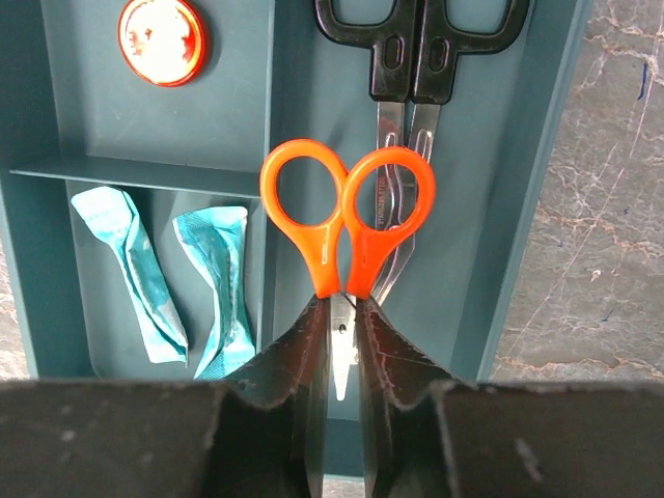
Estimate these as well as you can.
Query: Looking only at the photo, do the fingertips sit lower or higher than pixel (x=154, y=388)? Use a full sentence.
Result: In the photo, the fingertips appear higher than pixel (x=154, y=388).
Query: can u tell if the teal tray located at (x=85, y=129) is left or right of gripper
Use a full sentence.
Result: With respect to the fingers, the teal tray located at (x=85, y=129) is located on the left.
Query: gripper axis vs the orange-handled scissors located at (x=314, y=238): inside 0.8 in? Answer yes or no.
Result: no
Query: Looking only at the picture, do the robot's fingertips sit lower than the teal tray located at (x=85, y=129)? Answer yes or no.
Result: Yes.
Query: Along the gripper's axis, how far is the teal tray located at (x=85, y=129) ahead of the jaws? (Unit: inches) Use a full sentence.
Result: The gripper's remaining advance to be level with the teal tray located at (x=85, y=129) is 1.7 in.
